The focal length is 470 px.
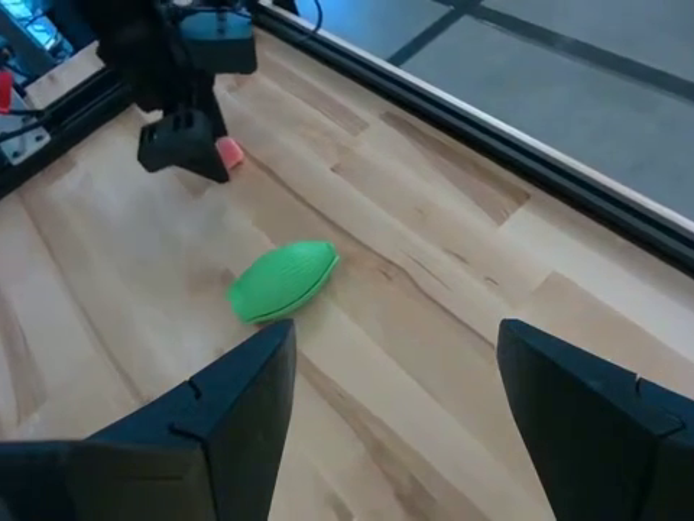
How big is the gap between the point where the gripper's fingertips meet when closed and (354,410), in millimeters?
238

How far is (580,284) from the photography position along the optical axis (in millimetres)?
335

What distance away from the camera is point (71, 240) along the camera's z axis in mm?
491

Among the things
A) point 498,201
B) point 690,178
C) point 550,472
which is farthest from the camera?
point 690,178

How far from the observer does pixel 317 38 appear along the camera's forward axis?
0.54 m

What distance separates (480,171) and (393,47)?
5.757ft

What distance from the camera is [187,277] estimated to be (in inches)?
16.89

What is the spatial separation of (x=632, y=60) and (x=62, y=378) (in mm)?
1893

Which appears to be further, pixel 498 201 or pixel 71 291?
pixel 71 291

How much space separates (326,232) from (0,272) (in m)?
0.35

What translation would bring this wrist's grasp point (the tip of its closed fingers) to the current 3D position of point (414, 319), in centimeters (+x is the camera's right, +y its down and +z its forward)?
(3.6, 2.5, 24.5)

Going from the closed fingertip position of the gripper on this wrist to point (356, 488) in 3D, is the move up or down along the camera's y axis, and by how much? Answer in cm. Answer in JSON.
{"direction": "down", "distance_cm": 12.9}

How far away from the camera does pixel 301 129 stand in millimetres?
491

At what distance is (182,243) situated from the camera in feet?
1.48

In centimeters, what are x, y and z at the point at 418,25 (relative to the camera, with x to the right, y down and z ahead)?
(30.7, -100.4, 199.3)

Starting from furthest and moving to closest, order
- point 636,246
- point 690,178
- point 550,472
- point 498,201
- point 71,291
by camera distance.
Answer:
point 690,178 → point 71,291 → point 498,201 → point 636,246 → point 550,472

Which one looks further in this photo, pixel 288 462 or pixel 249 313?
pixel 249 313

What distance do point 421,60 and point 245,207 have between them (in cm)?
165.2

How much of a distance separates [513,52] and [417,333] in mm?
1748

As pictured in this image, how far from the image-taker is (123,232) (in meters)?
0.48

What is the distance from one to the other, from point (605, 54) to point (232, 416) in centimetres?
198.5

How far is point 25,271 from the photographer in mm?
485

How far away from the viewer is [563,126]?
1.52 metres

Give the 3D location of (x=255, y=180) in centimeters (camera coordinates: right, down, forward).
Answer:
(-9.0, -7.9, 47.1)

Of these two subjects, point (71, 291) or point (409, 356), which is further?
point (71, 291)

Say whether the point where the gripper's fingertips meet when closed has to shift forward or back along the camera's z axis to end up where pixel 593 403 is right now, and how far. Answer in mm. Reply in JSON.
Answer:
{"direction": "back", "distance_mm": 38}

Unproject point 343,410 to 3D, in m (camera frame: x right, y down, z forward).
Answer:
(-0.002, 0.106, 0.333)
